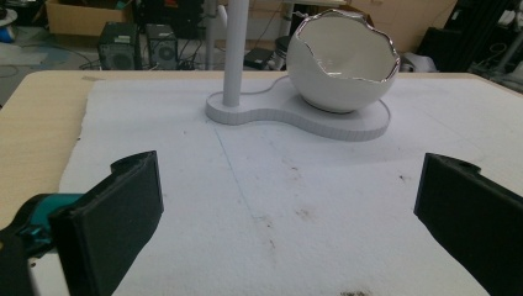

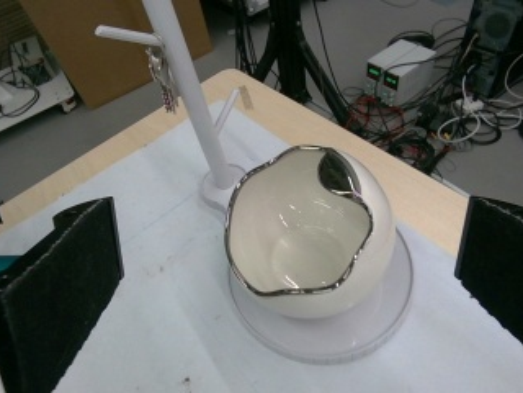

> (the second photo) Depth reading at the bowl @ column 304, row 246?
Estimated at 32.9 cm.
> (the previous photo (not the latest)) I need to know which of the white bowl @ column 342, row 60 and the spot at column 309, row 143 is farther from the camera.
The white bowl @ column 342, row 60.
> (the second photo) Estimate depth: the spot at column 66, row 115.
Depth: 174.3 cm.
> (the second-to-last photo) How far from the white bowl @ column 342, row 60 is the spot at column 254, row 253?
That's roughly 29.9 cm.
